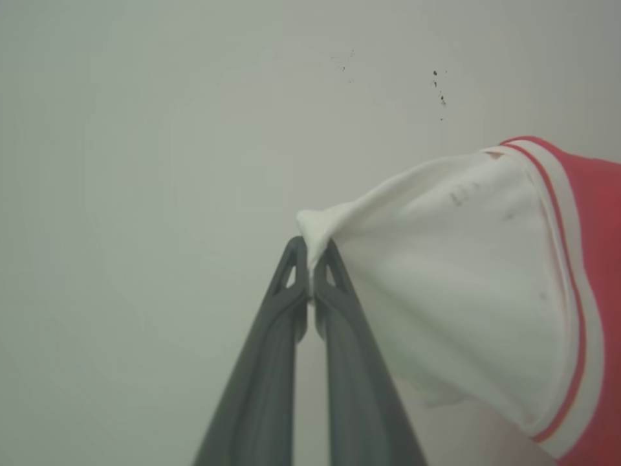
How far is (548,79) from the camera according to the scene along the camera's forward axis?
302mm

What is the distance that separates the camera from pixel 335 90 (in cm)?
31.9

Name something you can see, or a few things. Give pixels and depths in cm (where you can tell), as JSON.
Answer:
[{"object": "plain pale wall", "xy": [72, 194], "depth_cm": 33.1}, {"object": "white sleeve", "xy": [460, 291]}]

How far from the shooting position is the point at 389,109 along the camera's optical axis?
0.316 meters

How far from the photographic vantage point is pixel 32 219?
0.325 m

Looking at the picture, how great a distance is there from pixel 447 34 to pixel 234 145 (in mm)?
248

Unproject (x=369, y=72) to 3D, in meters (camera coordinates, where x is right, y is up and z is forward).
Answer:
(0.060, 0.165, 0.316)

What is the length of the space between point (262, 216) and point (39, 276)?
235mm

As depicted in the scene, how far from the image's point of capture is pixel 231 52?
32.8cm

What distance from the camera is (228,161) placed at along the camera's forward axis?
33.5cm

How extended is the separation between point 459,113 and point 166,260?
340 mm

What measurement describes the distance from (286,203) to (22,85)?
304 millimetres

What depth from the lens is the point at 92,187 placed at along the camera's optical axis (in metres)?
0.334

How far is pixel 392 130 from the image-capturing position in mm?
317

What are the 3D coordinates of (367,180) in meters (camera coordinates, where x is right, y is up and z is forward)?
(0.058, 0.054, 0.321)
